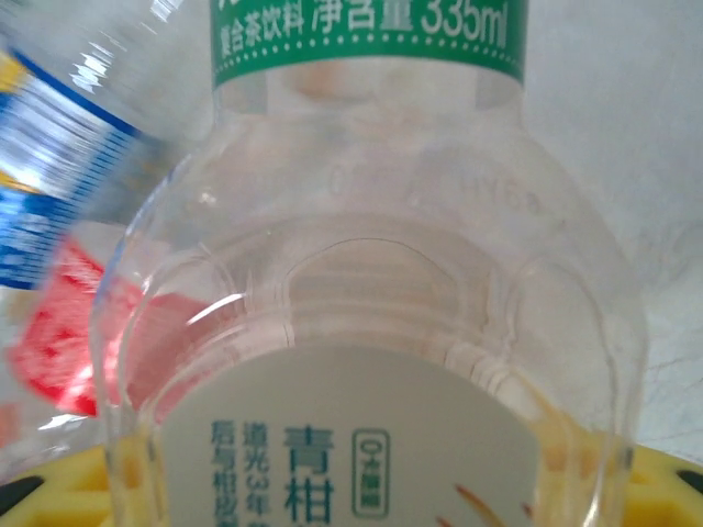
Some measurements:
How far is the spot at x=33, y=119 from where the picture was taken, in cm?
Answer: 14.2
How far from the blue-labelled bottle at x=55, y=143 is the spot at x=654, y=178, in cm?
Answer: 20.3
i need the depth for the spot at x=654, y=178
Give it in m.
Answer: 0.146
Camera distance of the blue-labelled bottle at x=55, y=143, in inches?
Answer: 5.6
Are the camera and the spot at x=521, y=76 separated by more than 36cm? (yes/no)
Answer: no
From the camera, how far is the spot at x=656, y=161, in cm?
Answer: 14.6
